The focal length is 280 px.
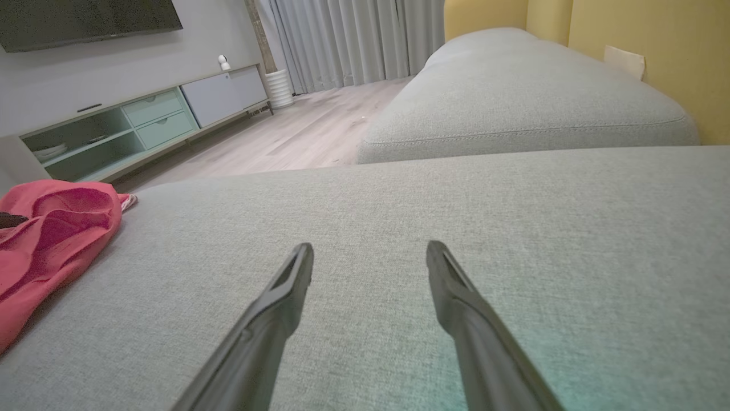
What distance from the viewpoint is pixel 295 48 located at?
138.79 inches

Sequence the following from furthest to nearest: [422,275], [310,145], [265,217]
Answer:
[310,145] → [265,217] → [422,275]

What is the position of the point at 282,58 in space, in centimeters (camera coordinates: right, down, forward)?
(-105.2, -213.9, 350.5)

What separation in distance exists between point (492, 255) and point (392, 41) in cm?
371.6

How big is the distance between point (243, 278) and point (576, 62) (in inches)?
33.73

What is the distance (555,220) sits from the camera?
172 millimetres

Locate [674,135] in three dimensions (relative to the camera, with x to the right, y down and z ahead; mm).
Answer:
(443, -134, 379)

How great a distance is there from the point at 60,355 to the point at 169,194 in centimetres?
27.2

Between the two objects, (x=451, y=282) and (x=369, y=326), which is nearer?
(x=451, y=282)

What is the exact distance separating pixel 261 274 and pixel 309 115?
2611 millimetres

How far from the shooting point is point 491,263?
0.501ft

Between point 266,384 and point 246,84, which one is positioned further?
point 246,84

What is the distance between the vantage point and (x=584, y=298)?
12.5 cm

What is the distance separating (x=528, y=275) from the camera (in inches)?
5.55

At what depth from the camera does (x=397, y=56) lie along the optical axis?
3253 mm

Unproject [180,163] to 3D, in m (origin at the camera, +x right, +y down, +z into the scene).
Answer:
(-1.363, -0.477, 2.047)

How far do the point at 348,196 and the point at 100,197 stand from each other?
0.275 metres

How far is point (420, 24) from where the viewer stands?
301.3 cm

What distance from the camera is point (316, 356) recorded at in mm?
130

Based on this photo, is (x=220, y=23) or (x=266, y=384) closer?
(x=266, y=384)

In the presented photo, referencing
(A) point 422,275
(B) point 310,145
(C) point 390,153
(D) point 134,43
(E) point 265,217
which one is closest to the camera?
(A) point 422,275

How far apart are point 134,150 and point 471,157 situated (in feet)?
7.322

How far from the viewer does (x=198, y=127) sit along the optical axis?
6.996ft
